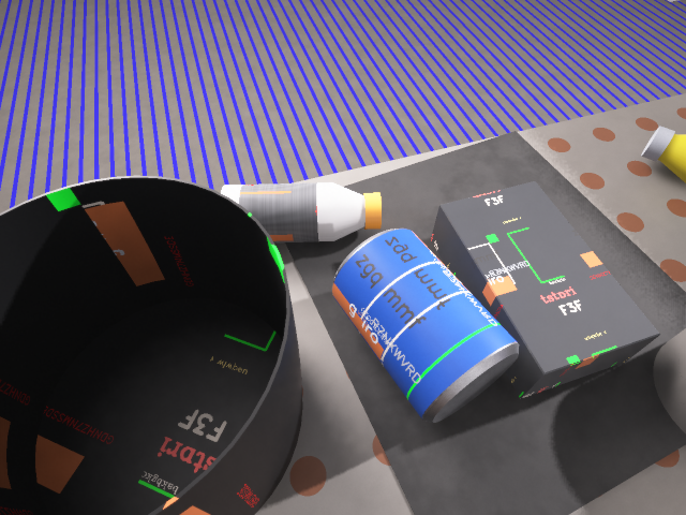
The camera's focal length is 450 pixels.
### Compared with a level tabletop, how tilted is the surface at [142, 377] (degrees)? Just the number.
0

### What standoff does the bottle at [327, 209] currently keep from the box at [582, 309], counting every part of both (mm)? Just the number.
44

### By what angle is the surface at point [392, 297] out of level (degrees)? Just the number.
30

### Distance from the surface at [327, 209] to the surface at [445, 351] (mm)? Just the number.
150

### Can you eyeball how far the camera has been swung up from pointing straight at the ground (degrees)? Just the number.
36

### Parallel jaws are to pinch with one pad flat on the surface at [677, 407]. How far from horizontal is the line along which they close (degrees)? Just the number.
0

